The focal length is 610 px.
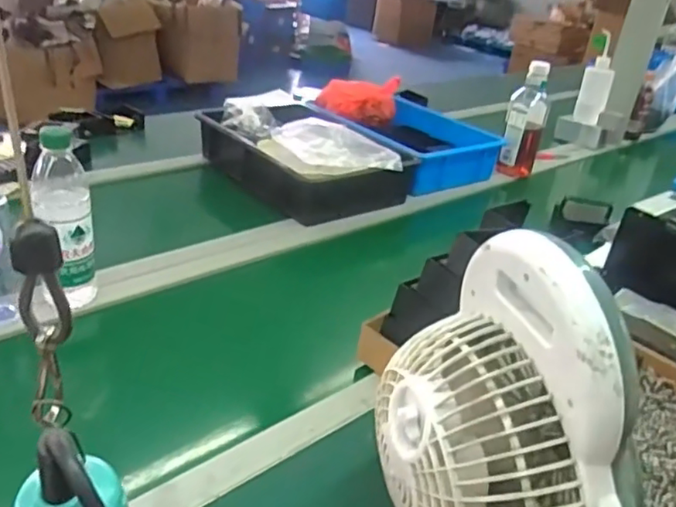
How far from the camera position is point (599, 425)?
1.214ft

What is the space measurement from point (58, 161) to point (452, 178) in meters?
0.795

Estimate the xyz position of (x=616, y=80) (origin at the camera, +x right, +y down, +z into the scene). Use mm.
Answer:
(767, -477, 1686)

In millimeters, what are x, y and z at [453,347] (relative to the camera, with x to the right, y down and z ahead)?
(84, 68, 445)

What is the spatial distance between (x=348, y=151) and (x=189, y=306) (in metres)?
0.397

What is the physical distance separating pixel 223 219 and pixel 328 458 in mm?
890

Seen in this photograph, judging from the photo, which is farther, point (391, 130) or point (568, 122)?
point (568, 122)

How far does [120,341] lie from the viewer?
862 mm

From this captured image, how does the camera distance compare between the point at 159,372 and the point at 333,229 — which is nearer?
the point at 159,372

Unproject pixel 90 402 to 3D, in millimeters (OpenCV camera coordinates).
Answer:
(-347, 208, 855)

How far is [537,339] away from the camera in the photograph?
40.8cm

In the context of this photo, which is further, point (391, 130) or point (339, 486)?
point (391, 130)

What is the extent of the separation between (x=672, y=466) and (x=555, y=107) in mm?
1557

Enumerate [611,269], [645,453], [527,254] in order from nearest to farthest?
[527,254] < [645,453] < [611,269]

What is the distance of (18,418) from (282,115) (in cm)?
79.0

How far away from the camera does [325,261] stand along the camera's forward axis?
1.127 metres

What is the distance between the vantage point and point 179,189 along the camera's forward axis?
4.480 feet

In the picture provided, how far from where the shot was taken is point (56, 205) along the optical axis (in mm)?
706

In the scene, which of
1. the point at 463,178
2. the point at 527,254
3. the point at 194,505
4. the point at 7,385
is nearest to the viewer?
the point at 527,254

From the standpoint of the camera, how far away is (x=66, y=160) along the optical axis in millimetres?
698

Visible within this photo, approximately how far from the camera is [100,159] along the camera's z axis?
4.416 feet

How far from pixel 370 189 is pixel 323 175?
0.391ft

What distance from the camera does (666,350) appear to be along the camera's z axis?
31.83 inches
